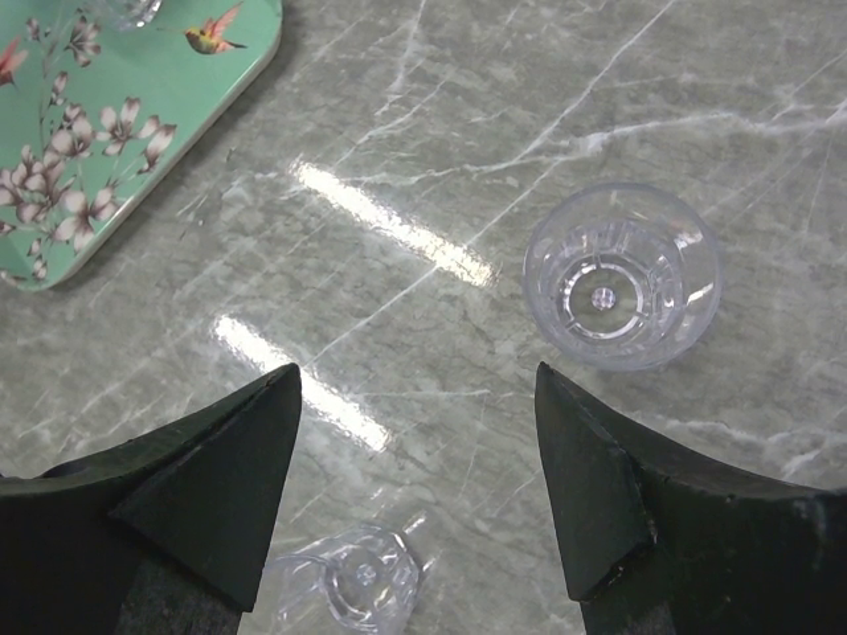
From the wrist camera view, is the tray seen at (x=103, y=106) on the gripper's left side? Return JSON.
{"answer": true}
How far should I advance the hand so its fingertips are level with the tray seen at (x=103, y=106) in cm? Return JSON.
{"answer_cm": 31.2}
